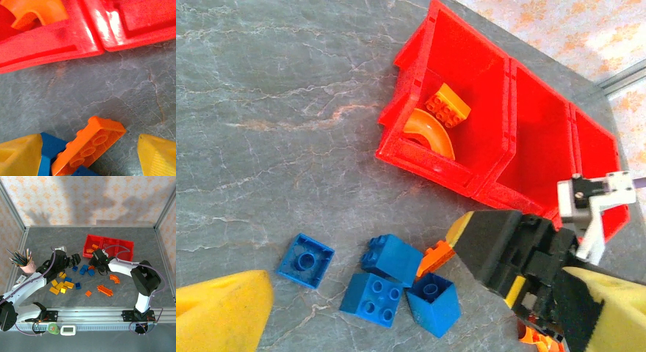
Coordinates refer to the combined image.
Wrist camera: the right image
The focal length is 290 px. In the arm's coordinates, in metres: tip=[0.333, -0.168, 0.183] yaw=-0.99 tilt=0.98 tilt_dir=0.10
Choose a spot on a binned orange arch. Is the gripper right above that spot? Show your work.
Binned orange arch: pixel (429, 136)
Going straight down, the gripper lands at: (293, 287)
Error right in the picture: about 0.123 m
Error up in the picture: about 0.161 m
Picture right, in the arm's axes = (cos(yaw), sin(yaw)) = (cos(-0.99), sin(-0.99)) = (0.549, -0.836)
Picture up, in the arm's axes = (-sin(yaw), cos(yaw)) = (0.836, 0.549)
Move = error right * picture right + error up * picture up = 0.123 * (0.549, -0.836) + 0.161 * (0.836, 0.549) = (0.202, -0.014) m
Target = tip + move = (0.333, -0.168) + (0.202, -0.014) = (0.535, -0.182) m
Length of the move = sqrt(0.202^2 + (-0.014)^2) = 0.202 m
Lined up (within 0.02 m)? 0.202 >= 0.02, so no
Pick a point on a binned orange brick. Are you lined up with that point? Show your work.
Binned orange brick: pixel (448, 107)
Going straight down, the gripper lands at: (293, 287)
Error right in the picture: about 0.143 m
Error up in the picture: about 0.199 m
Picture right, in the arm's axes = (cos(yaw), sin(yaw)) = (cos(-0.99), sin(-0.99)) = (0.549, -0.836)
Picture up, in the arm's axes = (-sin(yaw), cos(yaw)) = (0.836, 0.549)
Move = error right * picture right + error up * picture up = 0.143 * (0.549, -0.836) + 0.199 * (0.836, 0.549) = (0.245, -0.010) m
Target = tip + move = (0.333, -0.168) + (0.245, -0.010) = (0.578, -0.178) m
Length of the move = sqrt(0.245^2 + (-0.010)^2) = 0.245 m
Lined up (within 0.02 m)? 0.245 >= 0.02, so no
